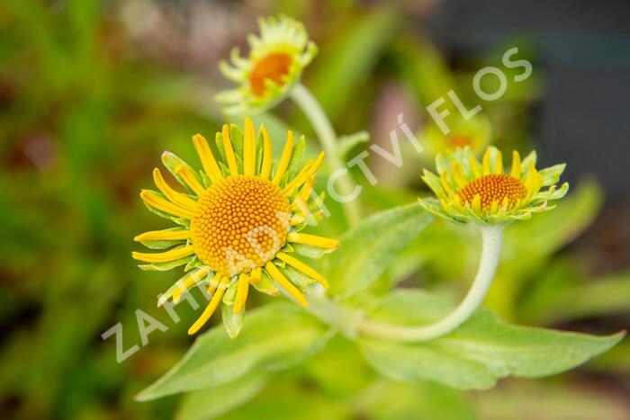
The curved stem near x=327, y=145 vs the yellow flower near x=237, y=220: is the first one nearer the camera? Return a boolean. False
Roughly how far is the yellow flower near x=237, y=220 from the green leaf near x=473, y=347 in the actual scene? 7.1 cm
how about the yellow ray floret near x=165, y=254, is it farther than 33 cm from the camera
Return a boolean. False
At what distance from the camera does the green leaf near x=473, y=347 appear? 26.0 cm
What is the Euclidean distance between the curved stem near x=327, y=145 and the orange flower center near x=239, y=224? 7.4 cm
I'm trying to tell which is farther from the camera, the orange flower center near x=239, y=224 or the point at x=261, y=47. The point at x=261, y=47
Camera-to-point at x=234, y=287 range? 22.6 cm
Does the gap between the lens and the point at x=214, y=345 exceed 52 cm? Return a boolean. False
